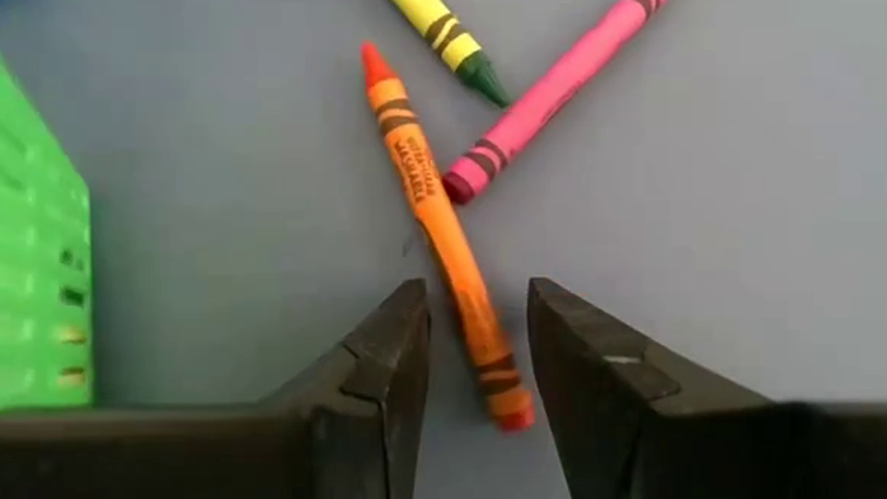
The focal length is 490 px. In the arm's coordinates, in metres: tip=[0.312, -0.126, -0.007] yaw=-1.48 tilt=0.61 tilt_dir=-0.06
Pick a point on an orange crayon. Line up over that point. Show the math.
Orange crayon: at (425, 195)
Where the gripper would land: (472, 309)
Gap right in the picture ≈ -0.012 m
Gap up in the picture ≈ 0.023 m
Picture right, in the arm's axes = (cos(yaw), sin(yaw)) = (cos(-1.48), sin(-1.48)) = (0.091, -0.996)
Picture up, in the arm's axes = (-sin(yaw), cos(yaw)) = (0.996, 0.091)
Move = gap right × picture right + gap up × picture up = -0.012 × (0.091, -0.996) + 0.023 × (0.996, 0.091) = (0.022, 0.014) m
Goal = tip + move = (0.312, -0.126) + (0.022, 0.014) = (0.334, -0.112) m
Distance to move = √(0.022² + 0.014²) = 0.026 m
Lined up already (within 0.02 m)? 0.026 ≥ 0.02, so no
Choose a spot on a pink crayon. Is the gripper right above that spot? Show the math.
Pink crayon: at (562, 79)
Where the gripper would land: (472, 309)
Gap right in the picture ≈ 0.020 m
Gap up in the picture ≈ 0.052 m
Picture right, in the arm's axes = (cos(yaw), sin(yaw)) = (cos(-1.48), sin(-1.48)) = (0.091, -0.996)
Picture up, in the arm's axes = (-sin(yaw), cos(yaw)) = (0.996, 0.091)
Move = gap right × picture right + gap up × picture up = 0.020 × (0.091, -0.996) + 0.052 × (0.996, 0.091) = (0.054, -0.015) m
Goal = tip + move = (0.312, -0.126) + (0.054, -0.015) = (0.366, -0.141) m
Distance to move = √(0.054² + (-0.015)²) = 0.056 m
Lined up (within 0.02 m)? 0.056 ≥ 0.02, so no
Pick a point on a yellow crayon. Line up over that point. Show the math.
Yellow crayon: at (425, 11)
Where the gripper would land: (472, 309)
Gap right in the picture ≈ -0.012 m
Gap up in the picture ≈ 0.066 m
Picture right, in the arm's axes = (cos(yaw), sin(yaw)) = (cos(-1.48), sin(-1.48)) = (0.091, -0.996)
Picture up, in the arm's axes = (-sin(yaw), cos(yaw)) = (0.996, 0.091)
Move = gap right × picture right + gap up × picture up = -0.012 × (0.091, -0.996) + 0.066 × (0.996, 0.091) = (0.065, 0.018) m
Goal = tip + move = (0.312, -0.126) + (0.065, 0.018) = (0.377, -0.108) m
Distance to move = √(0.065² + 0.018²) = 0.067 m
Lined up already (within 0.02 m)? 0.067 ≥ 0.02, so no
